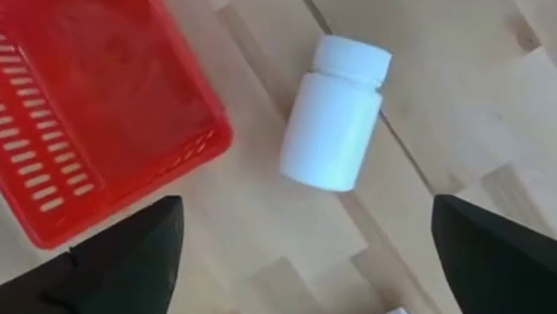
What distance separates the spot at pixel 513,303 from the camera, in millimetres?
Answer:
about 78 millimetres
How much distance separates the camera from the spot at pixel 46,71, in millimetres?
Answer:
about 253 millimetres
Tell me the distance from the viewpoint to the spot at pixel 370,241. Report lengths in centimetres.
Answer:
about 24.9 centimetres
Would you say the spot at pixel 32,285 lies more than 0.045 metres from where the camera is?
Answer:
yes
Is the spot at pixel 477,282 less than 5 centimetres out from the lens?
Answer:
no
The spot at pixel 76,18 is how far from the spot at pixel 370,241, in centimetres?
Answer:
about 21.1 centimetres
